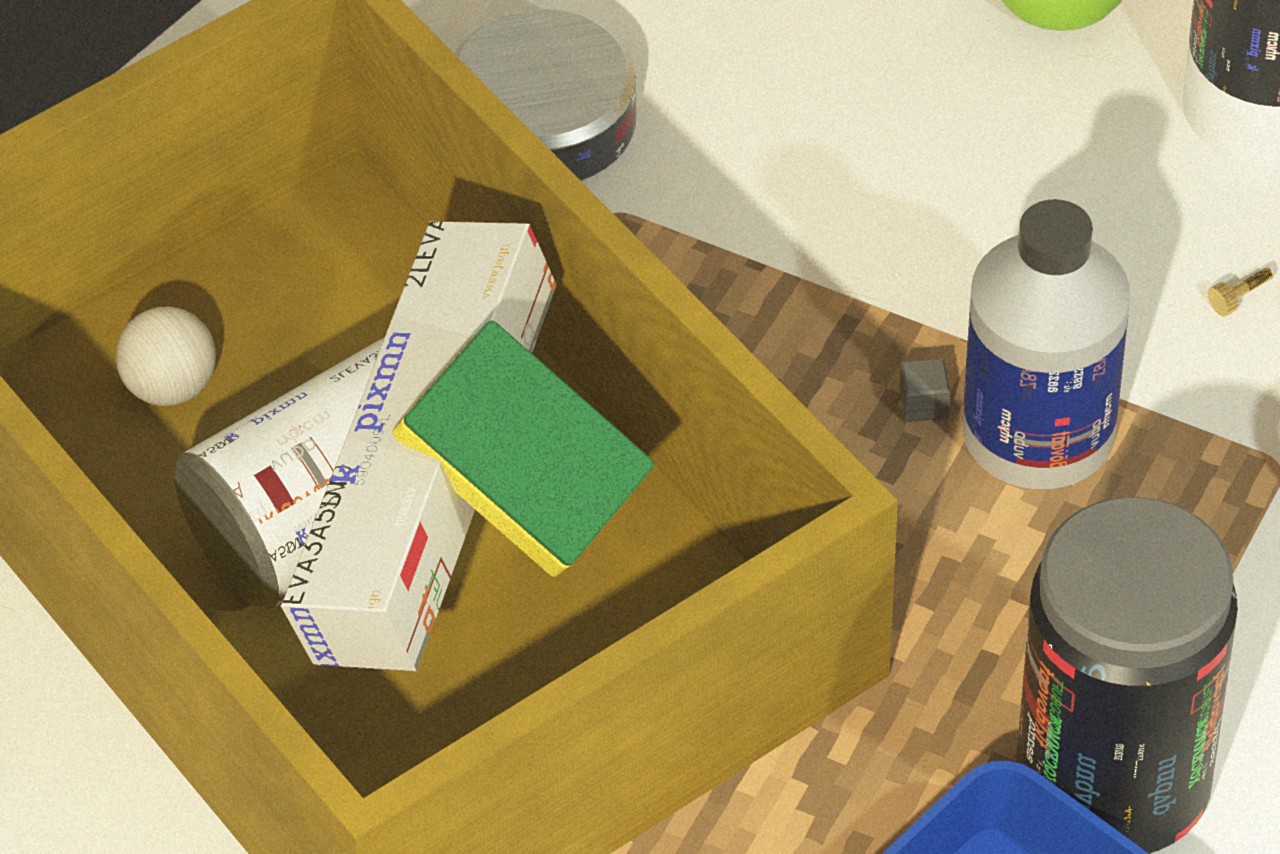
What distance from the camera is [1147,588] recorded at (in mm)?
1780

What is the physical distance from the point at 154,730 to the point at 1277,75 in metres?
0.573

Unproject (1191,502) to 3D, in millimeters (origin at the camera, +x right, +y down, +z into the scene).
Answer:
(235, 32, 1988)

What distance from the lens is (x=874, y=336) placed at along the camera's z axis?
2047mm

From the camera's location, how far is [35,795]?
1.905 metres

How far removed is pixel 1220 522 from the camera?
1.981 m

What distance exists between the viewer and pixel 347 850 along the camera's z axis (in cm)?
176.3

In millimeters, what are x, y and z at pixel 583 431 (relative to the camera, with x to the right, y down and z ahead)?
(-23, 2, 1863)

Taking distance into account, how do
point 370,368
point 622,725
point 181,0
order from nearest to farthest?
point 622,725, point 370,368, point 181,0

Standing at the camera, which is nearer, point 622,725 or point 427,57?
point 622,725

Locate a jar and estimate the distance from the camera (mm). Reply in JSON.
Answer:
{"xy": [1129, 665], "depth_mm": 1772}

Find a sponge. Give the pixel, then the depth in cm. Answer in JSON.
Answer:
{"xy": [524, 448], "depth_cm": 185.3}

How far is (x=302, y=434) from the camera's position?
192.0cm

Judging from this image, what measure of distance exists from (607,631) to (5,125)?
3.865 feet

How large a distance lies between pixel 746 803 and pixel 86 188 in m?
0.394

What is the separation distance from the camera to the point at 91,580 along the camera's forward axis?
6.158 feet

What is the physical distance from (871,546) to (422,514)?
178 mm

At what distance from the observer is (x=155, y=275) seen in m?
2.071
